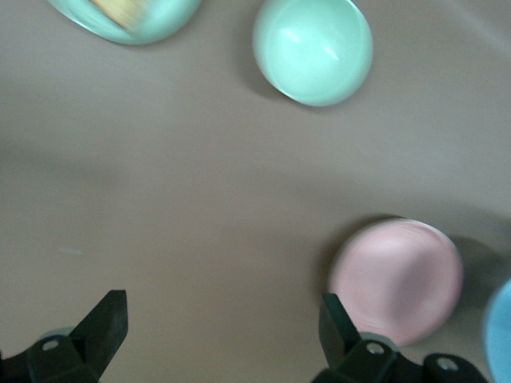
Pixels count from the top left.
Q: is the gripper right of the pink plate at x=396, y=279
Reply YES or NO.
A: NO
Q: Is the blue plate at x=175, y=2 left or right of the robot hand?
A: left
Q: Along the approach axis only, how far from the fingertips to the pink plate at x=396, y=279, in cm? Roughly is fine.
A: about 31 cm
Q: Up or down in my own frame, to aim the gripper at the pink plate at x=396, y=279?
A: down
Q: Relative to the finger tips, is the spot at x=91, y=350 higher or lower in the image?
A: lower
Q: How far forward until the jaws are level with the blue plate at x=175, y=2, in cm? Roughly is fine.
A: about 27 cm
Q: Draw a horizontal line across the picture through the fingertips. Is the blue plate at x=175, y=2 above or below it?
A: above
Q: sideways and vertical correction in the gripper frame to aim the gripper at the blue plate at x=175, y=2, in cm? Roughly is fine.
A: 8 cm left / 28 cm up
